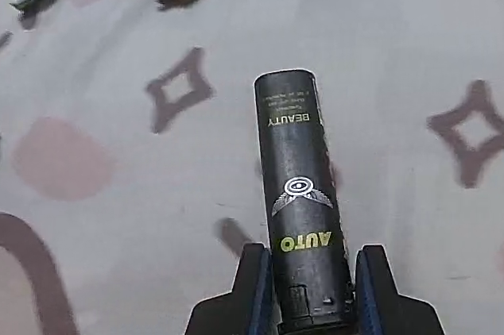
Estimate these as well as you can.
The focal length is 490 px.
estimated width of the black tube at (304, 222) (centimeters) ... 1.8
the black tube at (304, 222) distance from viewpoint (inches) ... 4.8
